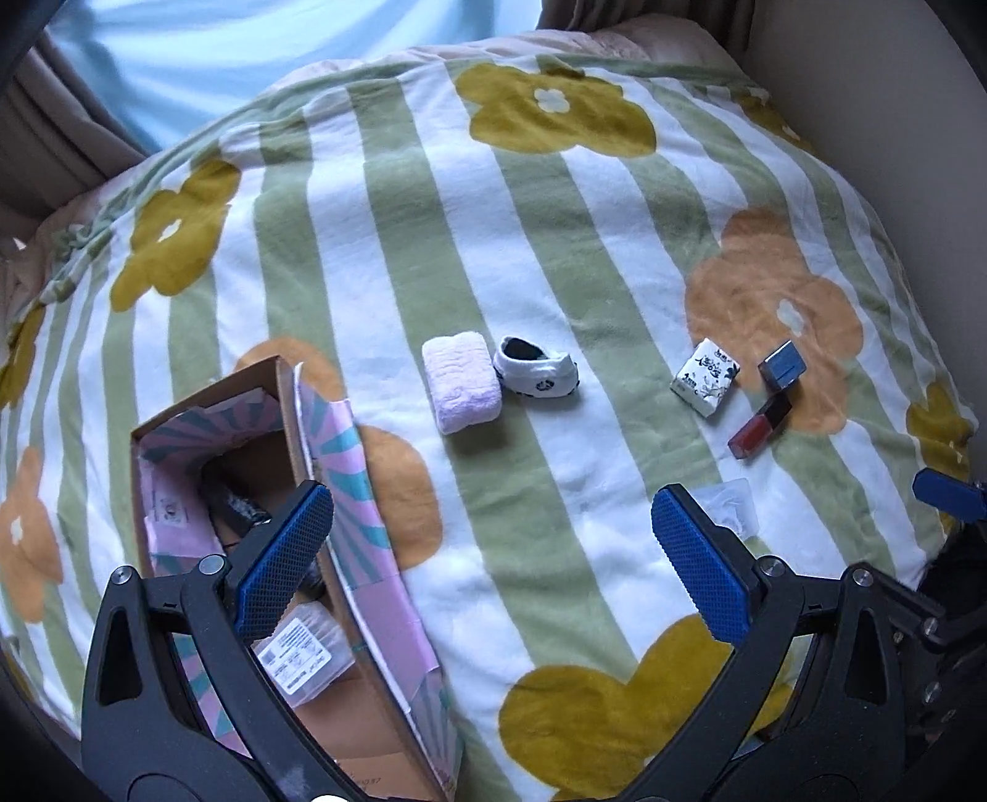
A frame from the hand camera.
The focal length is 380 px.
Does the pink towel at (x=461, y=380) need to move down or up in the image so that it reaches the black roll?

down

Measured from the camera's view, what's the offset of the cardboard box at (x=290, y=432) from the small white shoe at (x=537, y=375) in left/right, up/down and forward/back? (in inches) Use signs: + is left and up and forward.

+6.0, -1.4, -3.4

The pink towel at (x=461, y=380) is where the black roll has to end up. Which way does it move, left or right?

right

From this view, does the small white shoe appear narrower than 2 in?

Yes

